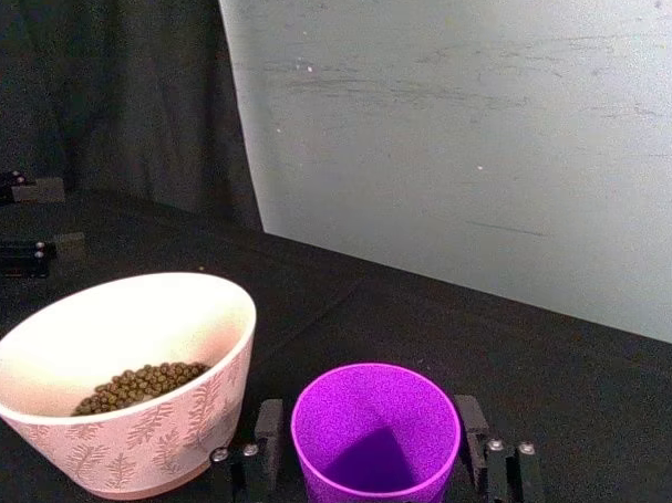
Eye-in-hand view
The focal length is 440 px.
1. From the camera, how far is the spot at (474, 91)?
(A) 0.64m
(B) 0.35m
(A) 0.64m
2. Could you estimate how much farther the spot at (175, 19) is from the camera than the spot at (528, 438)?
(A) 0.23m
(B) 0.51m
(B) 0.51m
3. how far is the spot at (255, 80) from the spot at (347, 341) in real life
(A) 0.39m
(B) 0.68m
(B) 0.68m
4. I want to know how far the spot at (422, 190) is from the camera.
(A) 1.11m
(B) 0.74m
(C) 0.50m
(B) 0.74m
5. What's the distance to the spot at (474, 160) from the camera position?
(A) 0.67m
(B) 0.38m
(A) 0.67m
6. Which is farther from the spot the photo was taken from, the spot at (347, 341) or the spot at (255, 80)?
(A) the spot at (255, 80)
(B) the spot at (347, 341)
(A) the spot at (255, 80)
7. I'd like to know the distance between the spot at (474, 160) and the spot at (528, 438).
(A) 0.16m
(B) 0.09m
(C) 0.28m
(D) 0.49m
(D) 0.49m
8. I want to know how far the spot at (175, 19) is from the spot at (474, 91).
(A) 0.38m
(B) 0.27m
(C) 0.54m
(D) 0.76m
(C) 0.54m
